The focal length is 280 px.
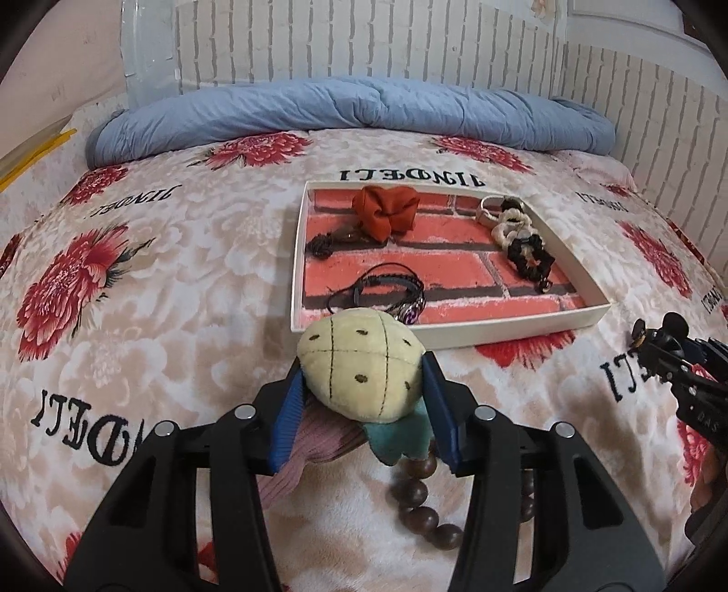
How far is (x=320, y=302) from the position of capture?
24.2cm

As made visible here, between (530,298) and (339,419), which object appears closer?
(339,419)

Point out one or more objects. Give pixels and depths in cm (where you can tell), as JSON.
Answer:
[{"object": "floral blanket", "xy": [136, 273], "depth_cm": 25.3}, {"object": "white brick-pattern wall", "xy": [364, 36]}, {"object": "rolled blue duvet", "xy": [355, 109], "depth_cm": 66.3}, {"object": "orange scrunchie", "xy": [385, 210], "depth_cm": 28.5}, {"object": "cream plush hair tie", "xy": [361, 364]}, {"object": "white tray", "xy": [514, 326], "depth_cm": 20.5}]

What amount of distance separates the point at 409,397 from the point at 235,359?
0.492 ft

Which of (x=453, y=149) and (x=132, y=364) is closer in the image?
(x=132, y=364)

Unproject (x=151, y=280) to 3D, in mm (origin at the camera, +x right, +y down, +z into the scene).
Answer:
(-237, -11, 248)

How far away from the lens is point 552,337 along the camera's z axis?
0.231 m

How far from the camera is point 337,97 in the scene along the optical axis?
2.102 feet

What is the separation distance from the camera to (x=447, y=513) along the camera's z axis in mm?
128

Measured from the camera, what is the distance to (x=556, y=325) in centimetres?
22.0

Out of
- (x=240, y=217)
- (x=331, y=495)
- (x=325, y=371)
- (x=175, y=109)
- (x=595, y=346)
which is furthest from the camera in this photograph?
(x=175, y=109)

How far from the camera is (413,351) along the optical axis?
0.382ft

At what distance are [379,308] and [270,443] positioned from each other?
7.21 inches

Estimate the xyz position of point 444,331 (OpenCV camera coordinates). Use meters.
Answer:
(0.058, 0.029, 0.194)

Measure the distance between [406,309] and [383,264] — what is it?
2.94 inches

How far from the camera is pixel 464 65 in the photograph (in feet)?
2.938

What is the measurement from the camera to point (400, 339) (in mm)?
117

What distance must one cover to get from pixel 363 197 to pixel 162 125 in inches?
30.04
